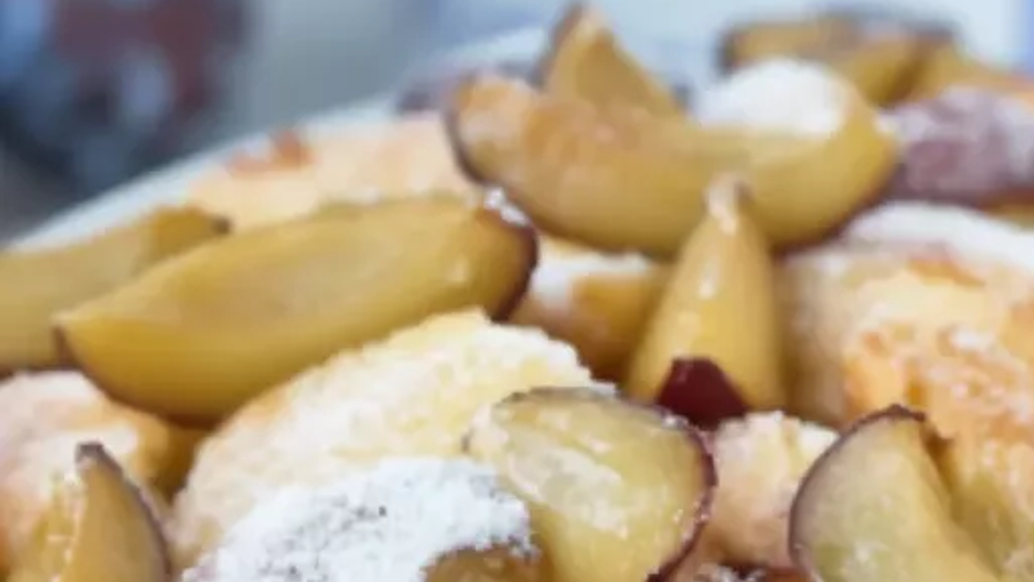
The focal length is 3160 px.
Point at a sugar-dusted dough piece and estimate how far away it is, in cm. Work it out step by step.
Position in the image: (363, 417)
Endpoints: (178, 498), (545, 337)
Size in pixels = sqrt((545 - 178)^2 + (498 - 337)^2) = 401 px
Actual size: about 3.2 cm
Distance from the camera = focal length * actual size / size in pixels = 3160 * 3.2 / 401 = 25.2 cm
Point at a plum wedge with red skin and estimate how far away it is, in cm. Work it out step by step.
Position in the image: (297, 299)
Endpoints: (79, 363), (531, 226)
Size in pixels = sqrt((531 - 79)^2 + (363 - 226)^2) = 472 px
Actual size: about 4.0 cm
Distance from the camera = focal length * actual size / size in pixels = 3160 * 4.0 / 472 = 26.8 cm
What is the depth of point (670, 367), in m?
0.265
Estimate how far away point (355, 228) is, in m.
0.280
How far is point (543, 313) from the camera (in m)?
0.276
